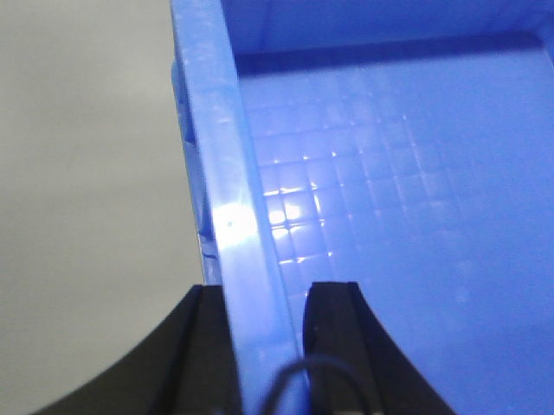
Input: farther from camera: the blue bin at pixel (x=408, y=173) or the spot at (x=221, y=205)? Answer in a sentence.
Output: It would be the blue bin at pixel (x=408, y=173).
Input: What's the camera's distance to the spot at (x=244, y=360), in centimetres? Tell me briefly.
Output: Depth: 10.4 centimetres.
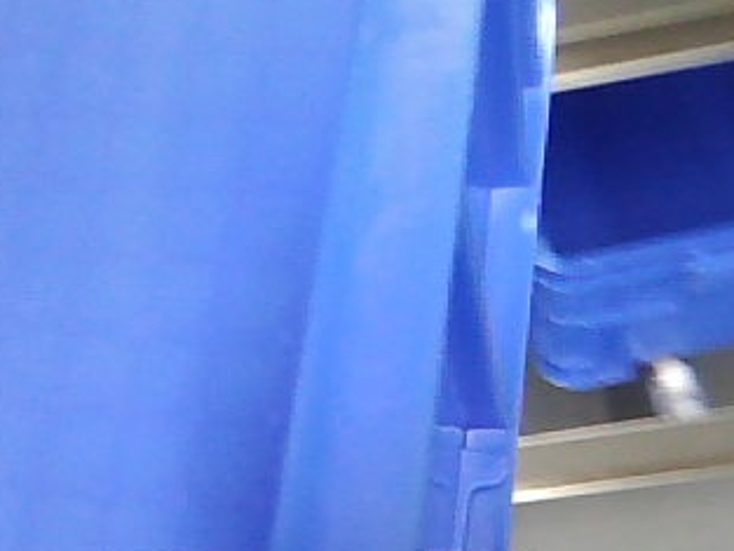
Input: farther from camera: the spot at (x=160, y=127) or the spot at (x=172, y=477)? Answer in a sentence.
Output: It would be the spot at (x=160, y=127).
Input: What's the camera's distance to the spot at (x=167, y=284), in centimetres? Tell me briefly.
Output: Depth: 30.2 centimetres.
